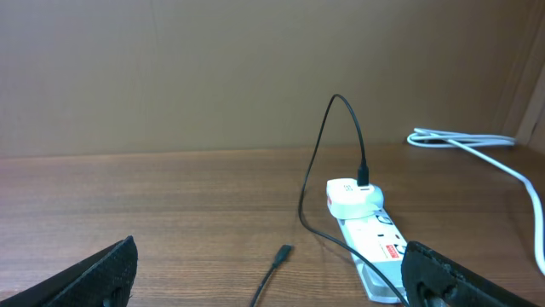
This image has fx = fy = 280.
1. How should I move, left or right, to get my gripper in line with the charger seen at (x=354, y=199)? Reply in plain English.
Going by the photo, right.
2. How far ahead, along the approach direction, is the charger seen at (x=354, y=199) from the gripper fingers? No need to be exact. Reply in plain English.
22 cm forward.
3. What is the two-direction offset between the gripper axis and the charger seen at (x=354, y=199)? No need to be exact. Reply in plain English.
You'd move 10 cm right and 12 cm down.
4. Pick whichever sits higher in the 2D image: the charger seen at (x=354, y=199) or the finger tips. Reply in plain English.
The charger seen at (x=354, y=199) is higher in the 2D image.
